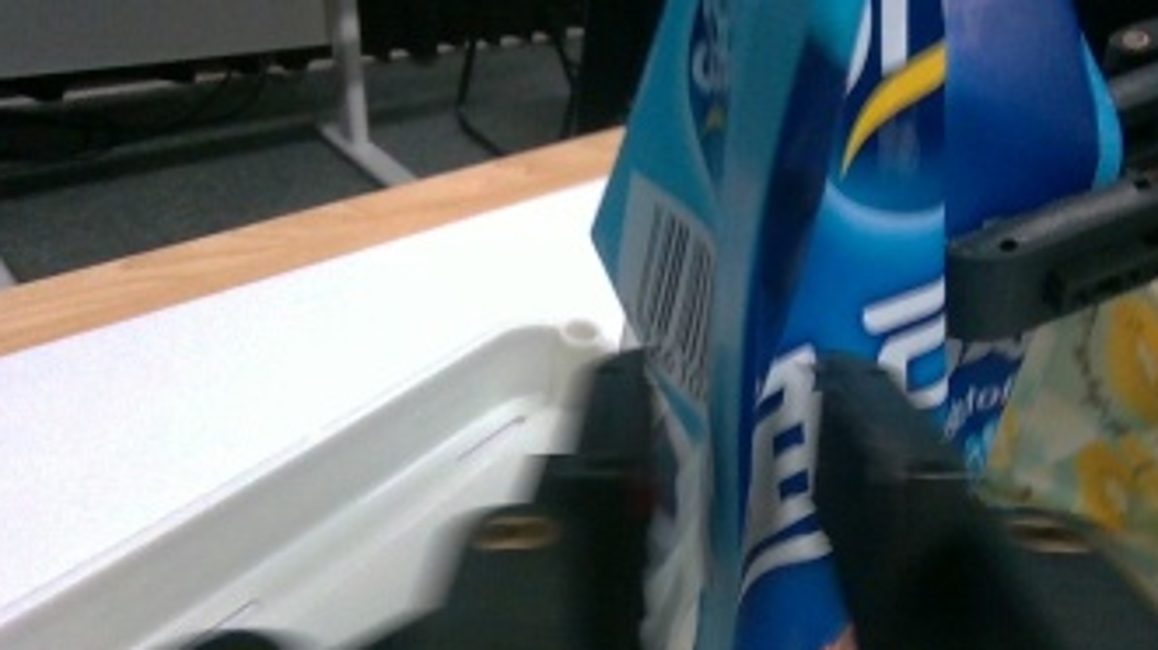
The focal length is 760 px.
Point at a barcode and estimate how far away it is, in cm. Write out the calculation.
Pixel: (673, 312)
Endpoints: (668, 373), (680, 213)
Apparent size = √((680 - 668)² + (373 - 213)²) = 160 px
True size ≈ 2.5 cm
Distance from the camera = focal length · true size / apparent size = 760 · 2.5 / 160 = 11.9 cm
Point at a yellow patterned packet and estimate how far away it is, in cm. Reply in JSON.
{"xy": [1124, 452], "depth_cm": 26.3}
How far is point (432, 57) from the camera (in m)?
2.28
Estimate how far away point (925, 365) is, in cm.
11.3
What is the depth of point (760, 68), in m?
0.09
